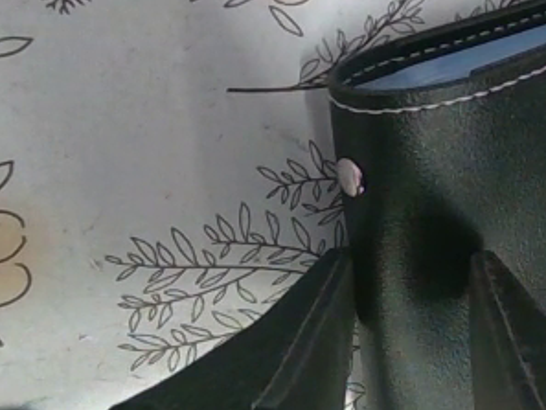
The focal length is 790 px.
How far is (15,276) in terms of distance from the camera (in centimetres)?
12.7

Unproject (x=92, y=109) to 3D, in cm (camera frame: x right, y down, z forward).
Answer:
(-2.5, -1.4, 12.0)

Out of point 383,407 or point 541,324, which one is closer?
point 541,324

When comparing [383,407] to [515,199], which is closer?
[515,199]

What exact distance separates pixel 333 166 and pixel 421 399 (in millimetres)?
51

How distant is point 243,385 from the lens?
0.086 meters

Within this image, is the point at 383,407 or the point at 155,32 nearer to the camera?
the point at 155,32

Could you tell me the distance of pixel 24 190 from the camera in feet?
0.400

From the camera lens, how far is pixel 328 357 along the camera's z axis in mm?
109

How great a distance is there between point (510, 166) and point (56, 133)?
7.3 centimetres

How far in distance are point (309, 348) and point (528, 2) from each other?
8.1 centimetres

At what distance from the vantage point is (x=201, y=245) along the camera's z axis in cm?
13.8

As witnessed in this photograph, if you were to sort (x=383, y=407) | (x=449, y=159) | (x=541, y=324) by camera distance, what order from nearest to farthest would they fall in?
(x=541, y=324), (x=449, y=159), (x=383, y=407)

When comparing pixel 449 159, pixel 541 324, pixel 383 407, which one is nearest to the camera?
pixel 541 324

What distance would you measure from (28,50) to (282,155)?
43 mm

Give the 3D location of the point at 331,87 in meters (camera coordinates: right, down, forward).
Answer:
(0.010, -0.019, 0.126)

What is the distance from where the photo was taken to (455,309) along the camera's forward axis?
0.146 m

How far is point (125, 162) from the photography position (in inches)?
4.96

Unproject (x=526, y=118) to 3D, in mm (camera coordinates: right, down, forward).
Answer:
(43, -15, 129)

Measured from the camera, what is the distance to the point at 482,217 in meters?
0.136

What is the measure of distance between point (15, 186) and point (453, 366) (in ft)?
0.279

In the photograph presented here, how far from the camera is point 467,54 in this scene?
13.0cm

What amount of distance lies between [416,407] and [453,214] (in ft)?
0.145
